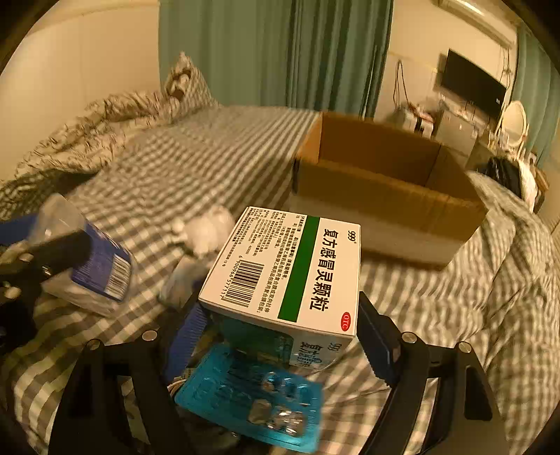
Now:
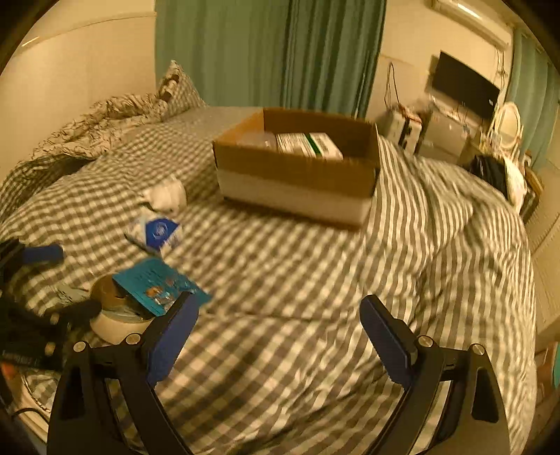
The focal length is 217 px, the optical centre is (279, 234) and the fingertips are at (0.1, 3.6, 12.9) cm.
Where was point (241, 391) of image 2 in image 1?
out of view
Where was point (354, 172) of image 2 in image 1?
[468, 214]
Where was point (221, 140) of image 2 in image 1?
[303, 158]
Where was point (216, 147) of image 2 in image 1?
[299, 166]
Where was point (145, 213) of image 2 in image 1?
[184, 263]
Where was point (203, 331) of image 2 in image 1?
[338, 437]
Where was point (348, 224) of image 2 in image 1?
[438, 265]
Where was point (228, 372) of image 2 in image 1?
out of view
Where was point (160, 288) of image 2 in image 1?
[264, 401]
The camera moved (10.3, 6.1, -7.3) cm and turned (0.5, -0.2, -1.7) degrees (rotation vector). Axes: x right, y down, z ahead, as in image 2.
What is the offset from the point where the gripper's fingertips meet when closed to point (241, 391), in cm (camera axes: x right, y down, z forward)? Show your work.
In image 1: out of view, so can't triangulate
Depth by eye ~ 13.9 cm
Right of the camera ~ -3.1 cm
Down from the camera ~ 12.7 cm
Offset = (right, down, depth) - fingertips = (-3.1, 12.7, 13.9) - (0.1, 3.6, 12.9) = (-3.2, 9.1, 1.0) cm
If I closed now, would that point be between the fingertips? no
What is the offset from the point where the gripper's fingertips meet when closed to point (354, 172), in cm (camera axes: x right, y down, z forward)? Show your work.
In image 1: (468, 214)
Lens distortion: too large to triangulate
Depth by eye ~ 22.8 cm
Right of the camera ~ 8.5 cm
Down from the camera ~ -7.0 cm
Offset = (right, down, depth) - fingertips = (8.5, -7.0, 22.8) - (0.1, 3.6, 12.9) = (8.4, -10.6, 9.9) cm
If I closed now, would that point be between the fingertips? no
